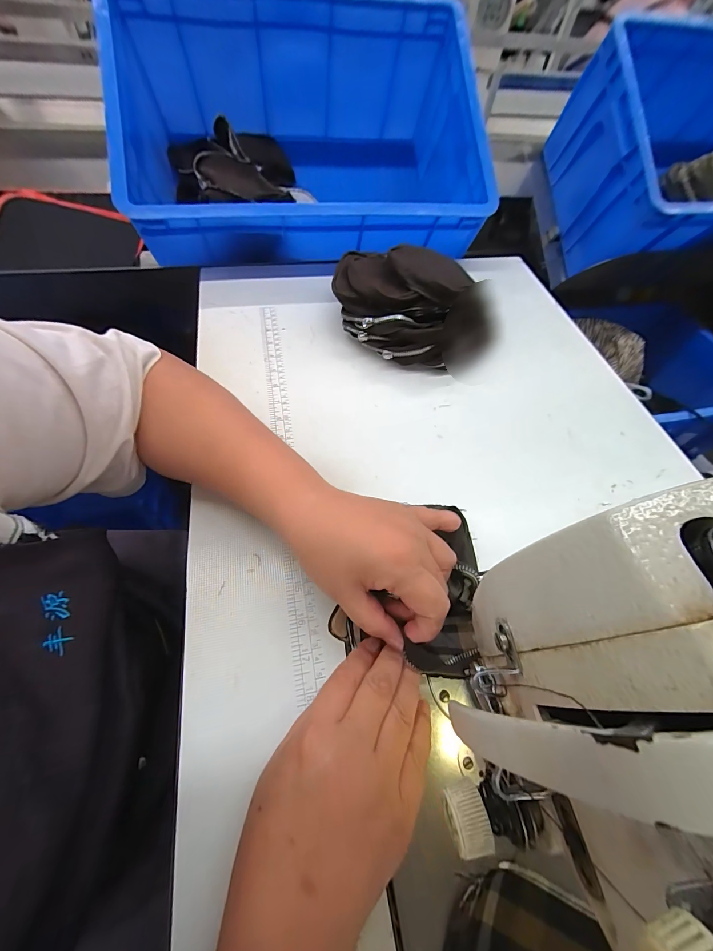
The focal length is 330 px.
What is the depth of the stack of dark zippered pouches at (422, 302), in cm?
42.7
